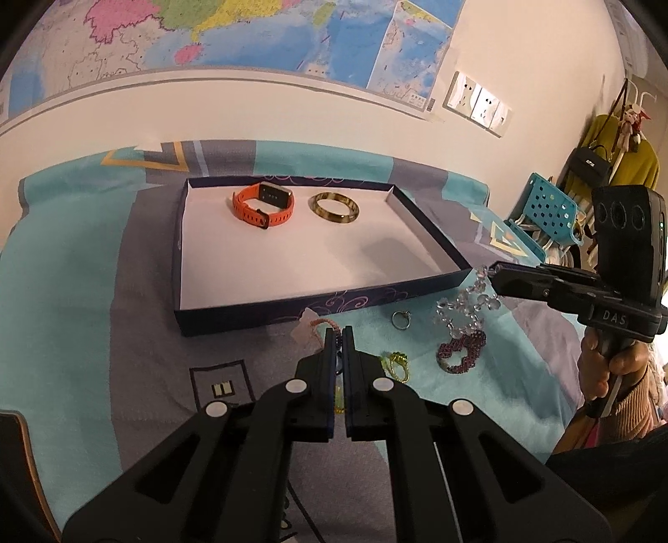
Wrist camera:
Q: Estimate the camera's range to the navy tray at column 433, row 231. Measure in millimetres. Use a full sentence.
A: The camera is separated from the navy tray at column 433, row 231 by 322 mm.
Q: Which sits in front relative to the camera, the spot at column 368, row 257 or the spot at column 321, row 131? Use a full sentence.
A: Between the spot at column 321, row 131 and the spot at column 368, row 257, the nearer to the camera turns out to be the spot at column 368, row 257.
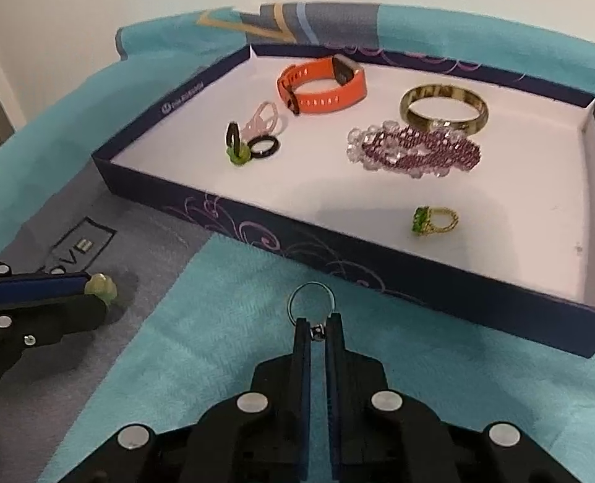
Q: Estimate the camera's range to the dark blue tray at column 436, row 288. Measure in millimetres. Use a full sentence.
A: The camera is separated from the dark blue tray at column 436, row 288 by 132 mm.
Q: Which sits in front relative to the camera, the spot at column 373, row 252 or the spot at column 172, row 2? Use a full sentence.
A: Between the spot at column 172, row 2 and the spot at column 373, row 252, the nearer to the camera turns out to be the spot at column 373, row 252.
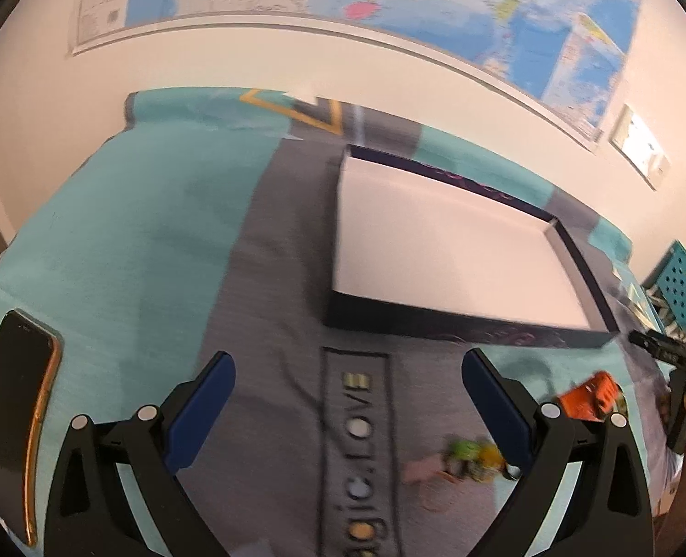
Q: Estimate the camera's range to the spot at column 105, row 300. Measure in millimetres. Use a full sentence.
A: The camera is separated from the spot at column 105, row 300 by 128 mm.
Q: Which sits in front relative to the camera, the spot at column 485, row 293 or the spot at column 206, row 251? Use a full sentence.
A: Between the spot at column 206, row 251 and the spot at column 485, row 293, the nearer to the camera turns out to be the spot at column 206, row 251.
